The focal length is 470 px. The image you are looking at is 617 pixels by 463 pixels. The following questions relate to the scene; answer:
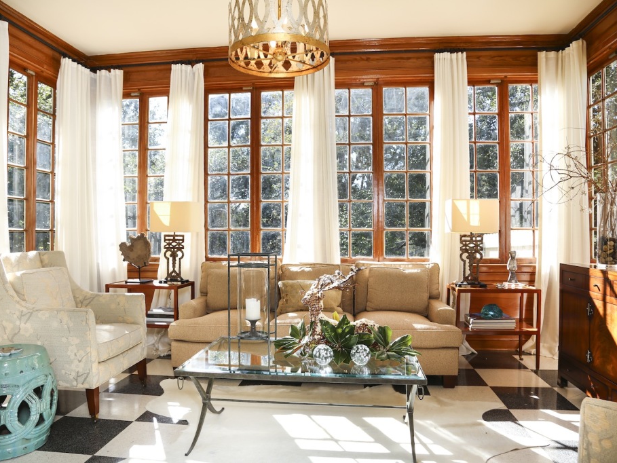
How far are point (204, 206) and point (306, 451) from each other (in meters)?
3.14

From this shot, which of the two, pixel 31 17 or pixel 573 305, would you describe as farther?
pixel 31 17

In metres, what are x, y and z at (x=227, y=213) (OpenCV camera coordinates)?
(-0.87, -0.19, 5.07)

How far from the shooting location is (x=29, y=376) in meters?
2.47

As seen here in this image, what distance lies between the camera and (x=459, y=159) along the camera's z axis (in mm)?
4606

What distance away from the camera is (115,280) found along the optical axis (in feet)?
16.5

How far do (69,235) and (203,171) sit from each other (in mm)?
1480

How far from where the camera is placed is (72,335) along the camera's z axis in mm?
2824

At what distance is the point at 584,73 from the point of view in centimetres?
448

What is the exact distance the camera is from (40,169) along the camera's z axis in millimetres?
4652

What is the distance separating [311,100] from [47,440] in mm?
3591

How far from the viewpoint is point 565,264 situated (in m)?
3.57

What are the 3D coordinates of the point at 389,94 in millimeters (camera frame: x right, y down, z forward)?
(837, -1420, 4931)

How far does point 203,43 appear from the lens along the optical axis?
478 cm

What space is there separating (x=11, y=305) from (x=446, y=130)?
3.88m

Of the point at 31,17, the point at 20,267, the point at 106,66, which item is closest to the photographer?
the point at 20,267

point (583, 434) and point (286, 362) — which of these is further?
point (286, 362)

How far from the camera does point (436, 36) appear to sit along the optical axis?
4.68 meters

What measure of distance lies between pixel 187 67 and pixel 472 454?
433 centimetres

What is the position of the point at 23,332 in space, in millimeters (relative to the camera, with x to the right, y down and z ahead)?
(-1751, 619, 2865)

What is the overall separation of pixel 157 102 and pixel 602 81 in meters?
4.43

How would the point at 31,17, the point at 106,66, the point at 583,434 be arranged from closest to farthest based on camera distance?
1. the point at 583,434
2. the point at 31,17
3. the point at 106,66

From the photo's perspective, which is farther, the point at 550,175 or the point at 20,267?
the point at 550,175
